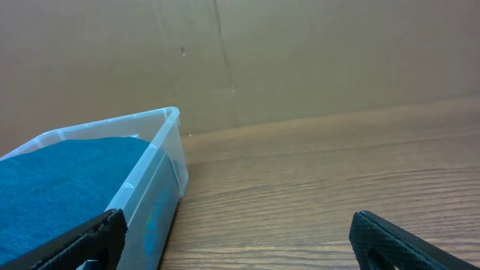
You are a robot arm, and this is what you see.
Under 10 inches from my fingertips to the container at (149, 187)? Answer yes or no. yes
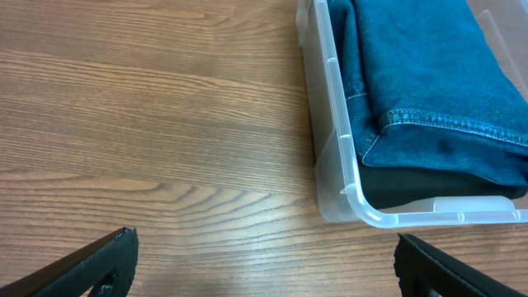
Under 20 inches from my fingertips to the jeans at (428, 74)? Answer yes or no. yes
